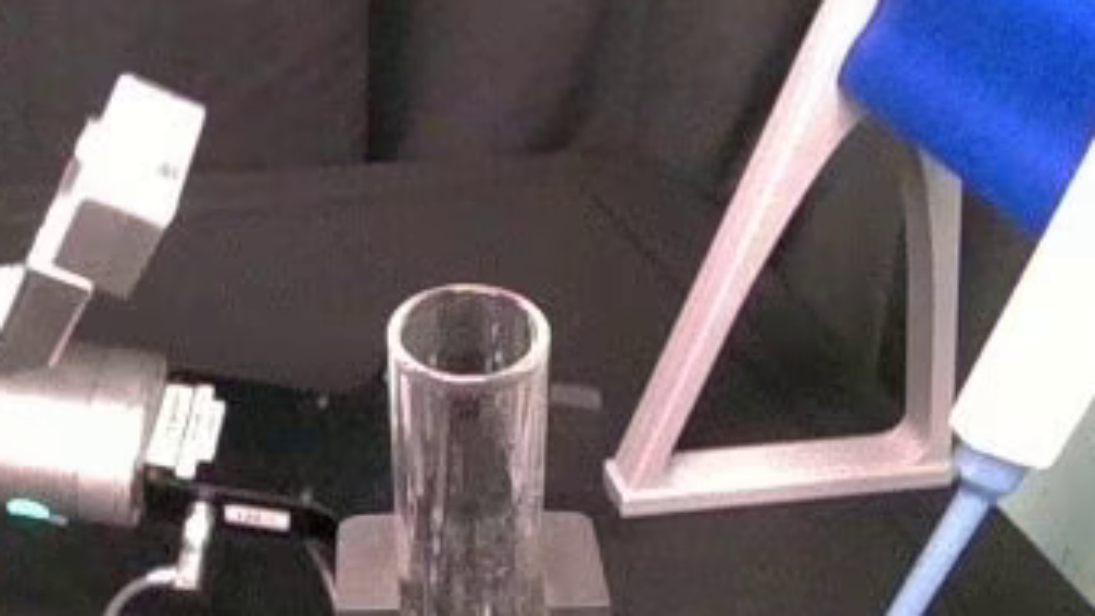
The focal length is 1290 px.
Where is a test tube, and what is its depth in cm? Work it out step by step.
Position in the image: (470, 347)
Edge pixels: (399, 549), (539, 549)
Apparent size = 539 - 399 = 140 px
True size ≈ 1.7 cm
Depth = focal length * true size / apparent size = 1290 * 1.7 / 140 = 15.7 cm
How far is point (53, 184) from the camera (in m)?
0.828
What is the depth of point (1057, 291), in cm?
33.2
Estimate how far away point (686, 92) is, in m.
0.869
